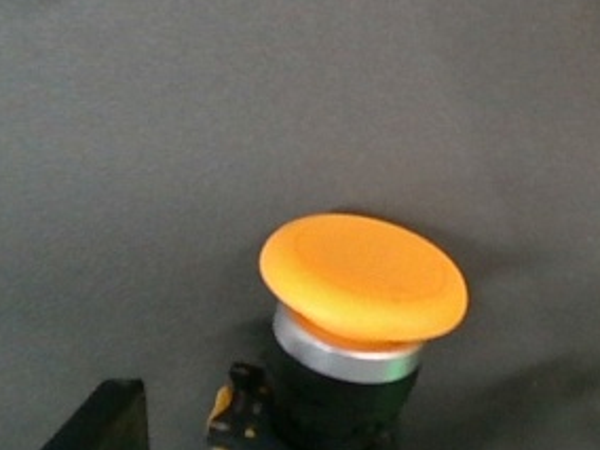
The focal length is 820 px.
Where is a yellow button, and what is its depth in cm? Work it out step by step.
Location: (364, 279)
Edges: (265, 278), (461, 278)
Size in pixels = 461 - 265 = 196 px
Real size: about 3.8 cm
Distance from the camera = focal length * real size / size in pixels = 820 * 3.8 / 196 = 15.9 cm
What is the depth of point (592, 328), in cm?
18.0
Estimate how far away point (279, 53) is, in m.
0.16
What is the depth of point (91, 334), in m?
0.17
